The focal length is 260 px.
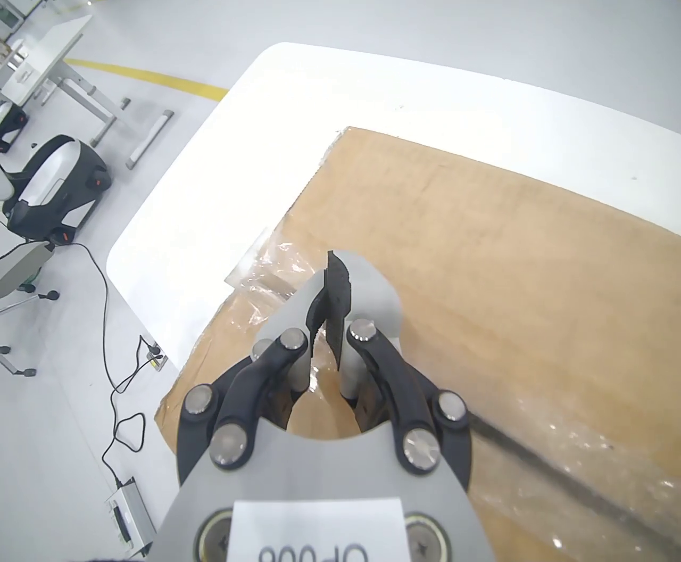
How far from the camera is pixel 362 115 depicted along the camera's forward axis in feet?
1.26

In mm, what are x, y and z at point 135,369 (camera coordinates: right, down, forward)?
(-899, 445, 1177)

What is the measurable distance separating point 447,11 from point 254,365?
184.8 cm

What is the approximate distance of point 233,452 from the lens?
0.180 ft

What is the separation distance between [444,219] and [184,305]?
1.291ft

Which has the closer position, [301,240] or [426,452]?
[426,452]

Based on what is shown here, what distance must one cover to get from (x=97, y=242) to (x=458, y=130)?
196.8cm

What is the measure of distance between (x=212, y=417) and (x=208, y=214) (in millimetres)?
427

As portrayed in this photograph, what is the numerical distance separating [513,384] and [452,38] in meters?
1.62

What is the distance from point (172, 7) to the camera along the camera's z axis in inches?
89.30

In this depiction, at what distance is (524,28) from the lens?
1.00 m

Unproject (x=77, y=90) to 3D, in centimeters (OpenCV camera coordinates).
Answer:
(-189.2, -140.5, 176.8)

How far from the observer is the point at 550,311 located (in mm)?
108

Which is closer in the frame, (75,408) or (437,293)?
(437,293)

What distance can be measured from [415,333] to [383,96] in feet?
1.31

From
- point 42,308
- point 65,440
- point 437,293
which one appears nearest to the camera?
point 437,293

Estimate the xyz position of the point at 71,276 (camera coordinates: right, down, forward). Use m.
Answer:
(-1.579, 0.012, 1.515)

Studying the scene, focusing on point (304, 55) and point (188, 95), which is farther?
point (188, 95)

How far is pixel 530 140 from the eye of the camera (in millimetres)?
289

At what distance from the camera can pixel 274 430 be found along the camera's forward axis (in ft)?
0.20

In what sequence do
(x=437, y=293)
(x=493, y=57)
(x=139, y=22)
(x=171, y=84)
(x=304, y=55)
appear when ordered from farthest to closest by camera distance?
1. (x=139, y=22)
2. (x=171, y=84)
3. (x=493, y=57)
4. (x=304, y=55)
5. (x=437, y=293)

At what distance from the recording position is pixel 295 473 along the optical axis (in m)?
0.05

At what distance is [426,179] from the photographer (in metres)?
0.14
